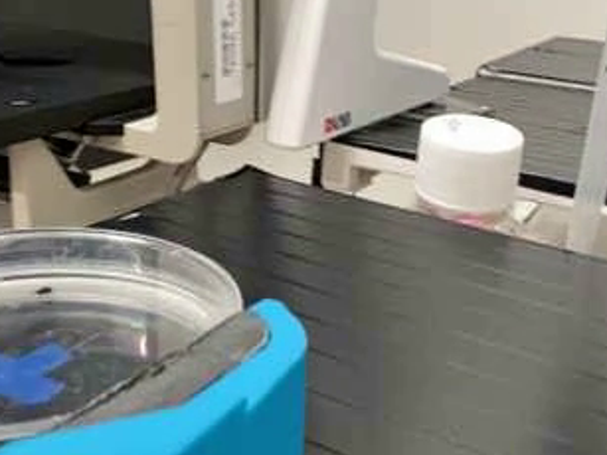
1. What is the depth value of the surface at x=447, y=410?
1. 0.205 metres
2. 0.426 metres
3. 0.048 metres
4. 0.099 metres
1
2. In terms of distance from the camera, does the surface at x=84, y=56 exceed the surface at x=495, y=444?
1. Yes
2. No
1
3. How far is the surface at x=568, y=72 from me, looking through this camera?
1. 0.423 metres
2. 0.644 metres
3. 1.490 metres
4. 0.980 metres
2
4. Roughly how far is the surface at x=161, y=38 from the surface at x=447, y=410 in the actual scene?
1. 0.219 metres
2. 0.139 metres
1
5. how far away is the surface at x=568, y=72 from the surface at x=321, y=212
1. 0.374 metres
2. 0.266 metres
1
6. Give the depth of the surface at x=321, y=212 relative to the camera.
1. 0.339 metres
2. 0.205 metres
1
